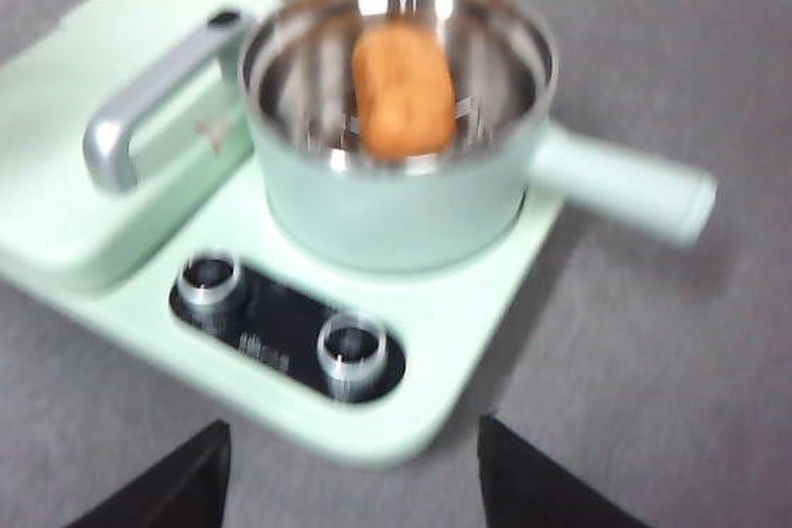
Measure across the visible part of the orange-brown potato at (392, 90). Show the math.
Physical size ≈ 4.7 cm
Opposite edges: (357, 95), (451, 83)
Size in the image = sqrt((451 - 357)^2 + (95 - 83)^2) = 95 px
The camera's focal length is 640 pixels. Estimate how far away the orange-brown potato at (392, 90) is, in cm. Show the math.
Distance = focal length * physical size / size in the image = 640 * 4.7 / 95 = 31.7 cm
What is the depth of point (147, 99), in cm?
33.1
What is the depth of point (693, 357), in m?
0.368
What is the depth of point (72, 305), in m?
0.348
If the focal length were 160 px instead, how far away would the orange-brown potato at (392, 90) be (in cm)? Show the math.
Distance = focal length * physical size / size in the image = 160 * 4.7 / 95 = 7.9 cm
